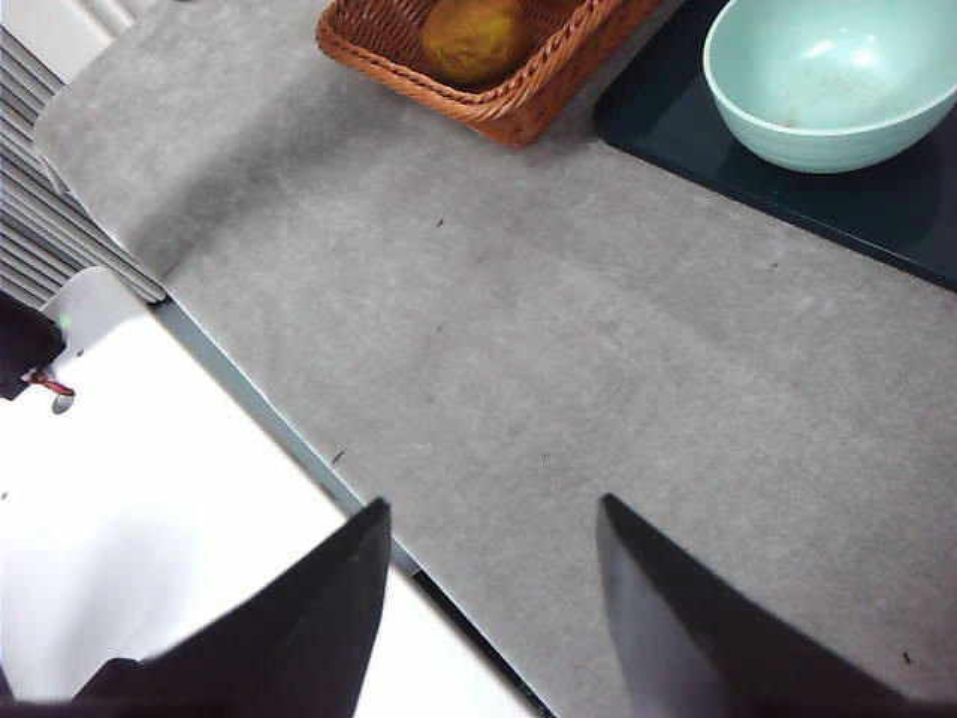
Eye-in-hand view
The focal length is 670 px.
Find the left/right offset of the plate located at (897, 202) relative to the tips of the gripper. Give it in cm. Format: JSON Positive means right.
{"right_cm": 19.6}

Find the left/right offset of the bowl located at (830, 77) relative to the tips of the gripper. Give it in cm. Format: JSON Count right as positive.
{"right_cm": 18.4}

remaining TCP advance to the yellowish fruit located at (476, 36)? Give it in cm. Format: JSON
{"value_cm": 36.5}

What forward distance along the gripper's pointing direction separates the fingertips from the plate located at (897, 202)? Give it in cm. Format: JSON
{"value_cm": 22.7}

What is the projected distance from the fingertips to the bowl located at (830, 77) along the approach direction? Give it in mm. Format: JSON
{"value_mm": 292}

